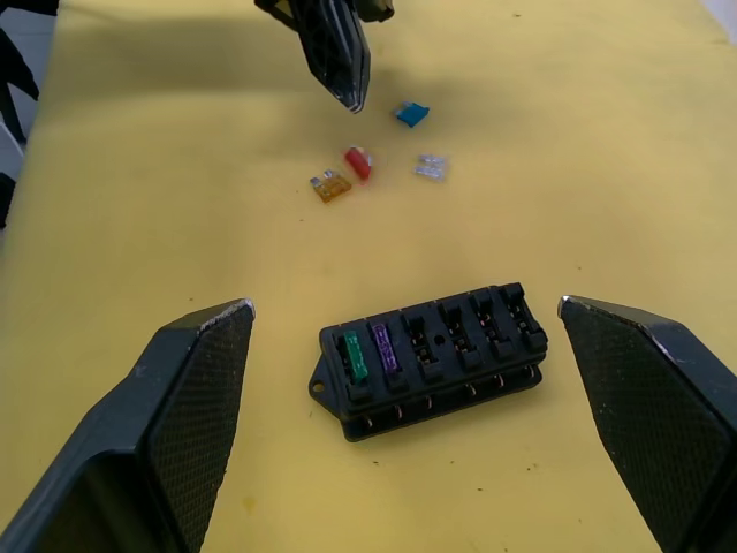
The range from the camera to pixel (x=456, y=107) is 29.2 centimeters.
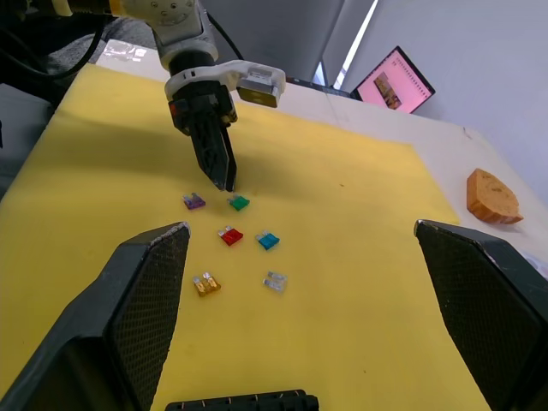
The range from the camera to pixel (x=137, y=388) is 6.5 centimeters.
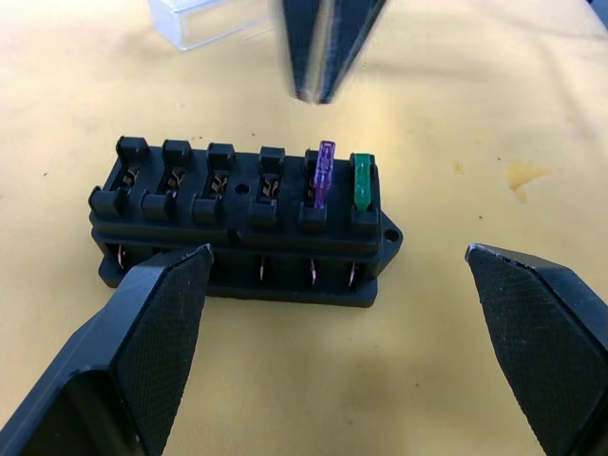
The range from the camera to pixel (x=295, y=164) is 13.2 centimeters.
